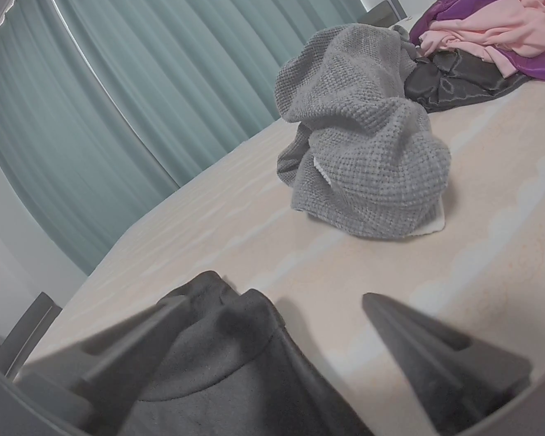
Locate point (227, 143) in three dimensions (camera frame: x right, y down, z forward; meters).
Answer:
(-0.290, -0.474, 1.290)

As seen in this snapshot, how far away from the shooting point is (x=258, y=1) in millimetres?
861

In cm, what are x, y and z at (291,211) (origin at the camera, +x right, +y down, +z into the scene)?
(1.9, -0.6, 20.8)

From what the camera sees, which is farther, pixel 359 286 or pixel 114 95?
pixel 114 95

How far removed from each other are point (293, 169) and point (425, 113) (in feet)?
0.538

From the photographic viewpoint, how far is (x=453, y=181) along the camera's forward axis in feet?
0.370

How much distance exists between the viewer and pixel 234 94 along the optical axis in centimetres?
114.4

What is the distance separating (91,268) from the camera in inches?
70.54

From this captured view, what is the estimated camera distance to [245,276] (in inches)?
6.66

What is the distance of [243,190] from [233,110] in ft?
3.464

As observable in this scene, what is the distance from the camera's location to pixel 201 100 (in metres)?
1.145

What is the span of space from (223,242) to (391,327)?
19.8cm

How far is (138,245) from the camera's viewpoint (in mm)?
550

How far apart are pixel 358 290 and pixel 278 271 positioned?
0.062 m

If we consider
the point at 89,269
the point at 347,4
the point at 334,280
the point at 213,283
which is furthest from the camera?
the point at 89,269

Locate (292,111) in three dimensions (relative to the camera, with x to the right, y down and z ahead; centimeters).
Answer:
(1.7, -9.0, 16.7)

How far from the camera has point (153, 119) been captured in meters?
1.172

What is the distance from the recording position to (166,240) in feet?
1.299

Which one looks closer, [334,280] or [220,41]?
[334,280]

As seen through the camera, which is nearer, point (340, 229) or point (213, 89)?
point (340, 229)

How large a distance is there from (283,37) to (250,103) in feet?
1.479

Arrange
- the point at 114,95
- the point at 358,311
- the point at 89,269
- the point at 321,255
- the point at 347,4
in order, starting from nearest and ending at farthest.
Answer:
the point at 358,311
the point at 321,255
the point at 347,4
the point at 114,95
the point at 89,269

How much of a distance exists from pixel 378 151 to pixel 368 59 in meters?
0.107
